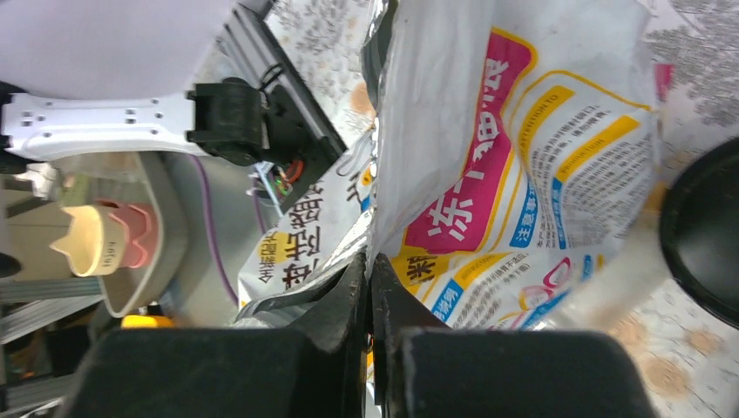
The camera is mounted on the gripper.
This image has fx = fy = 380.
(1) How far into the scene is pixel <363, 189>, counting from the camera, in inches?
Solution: roughly 10.5in
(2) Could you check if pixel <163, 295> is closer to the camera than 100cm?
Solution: yes
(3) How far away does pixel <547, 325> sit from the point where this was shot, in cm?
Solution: roughly 33.0cm
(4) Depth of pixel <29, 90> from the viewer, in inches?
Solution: roughly 23.4in
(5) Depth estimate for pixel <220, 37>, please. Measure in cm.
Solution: roughly 67.0cm
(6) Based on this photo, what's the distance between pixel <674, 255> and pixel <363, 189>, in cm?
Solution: roughly 22.6cm
